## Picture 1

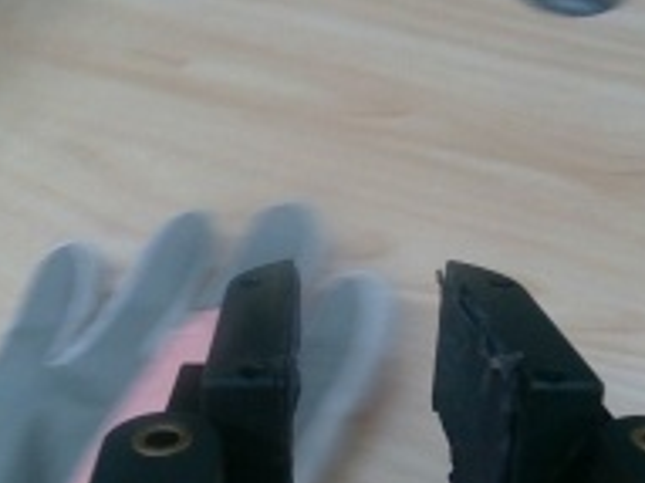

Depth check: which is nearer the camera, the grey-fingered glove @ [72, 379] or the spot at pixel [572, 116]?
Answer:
The grey-fingered glove @ [72, 379]
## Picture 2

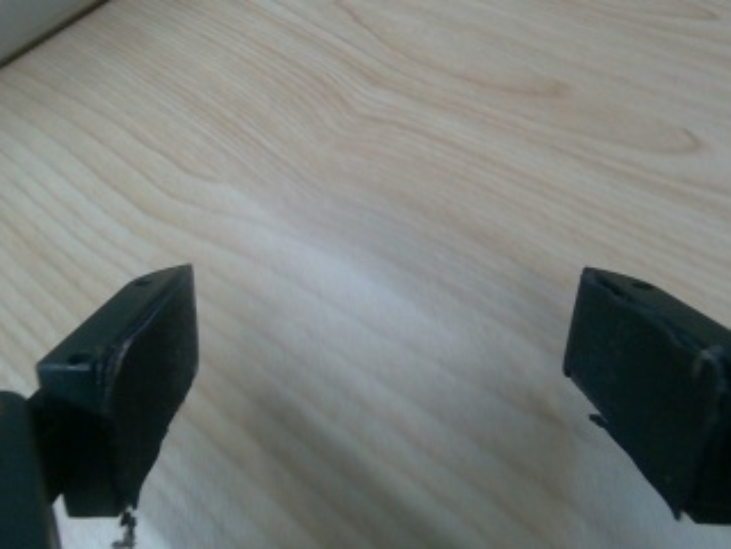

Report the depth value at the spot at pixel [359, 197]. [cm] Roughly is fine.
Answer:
15 cm
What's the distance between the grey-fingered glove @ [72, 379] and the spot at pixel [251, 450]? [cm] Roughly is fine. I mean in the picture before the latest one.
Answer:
14 cm
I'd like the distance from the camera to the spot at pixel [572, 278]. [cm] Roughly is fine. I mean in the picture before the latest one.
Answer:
25 cm
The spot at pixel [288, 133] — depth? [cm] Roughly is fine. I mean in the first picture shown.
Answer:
29 cm
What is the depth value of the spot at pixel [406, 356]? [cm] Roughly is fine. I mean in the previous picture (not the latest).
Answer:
23 cm
